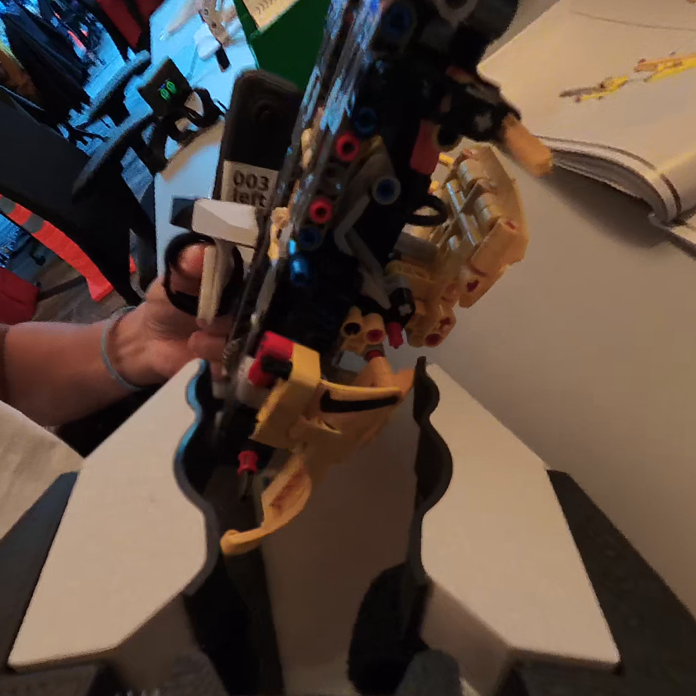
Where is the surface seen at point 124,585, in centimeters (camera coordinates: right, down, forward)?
(-3.3, 3.5, 6.3)

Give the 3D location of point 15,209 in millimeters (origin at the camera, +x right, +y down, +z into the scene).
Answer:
(-1448, -577, 2064)

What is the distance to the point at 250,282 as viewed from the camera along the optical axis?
0.629 feet

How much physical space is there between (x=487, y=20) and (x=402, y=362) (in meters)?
0.21

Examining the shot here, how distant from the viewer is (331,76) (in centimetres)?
15.0

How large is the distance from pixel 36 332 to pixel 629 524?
0.48 meters

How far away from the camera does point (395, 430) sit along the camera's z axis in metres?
0.28

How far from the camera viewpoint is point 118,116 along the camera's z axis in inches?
54.88

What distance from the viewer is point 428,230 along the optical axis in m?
0.18

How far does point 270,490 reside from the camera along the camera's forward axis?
0.16 meters

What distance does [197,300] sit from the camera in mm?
272

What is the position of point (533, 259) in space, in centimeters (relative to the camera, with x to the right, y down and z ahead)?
(11.1, -4.9, 30.5)

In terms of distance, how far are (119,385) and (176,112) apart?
0.57 meters

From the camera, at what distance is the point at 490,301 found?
301 mm

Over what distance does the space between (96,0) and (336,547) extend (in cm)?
339.0

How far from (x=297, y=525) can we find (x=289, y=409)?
0.17 m

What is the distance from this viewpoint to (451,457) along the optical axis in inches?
3.68

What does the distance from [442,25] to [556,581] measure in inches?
4.25
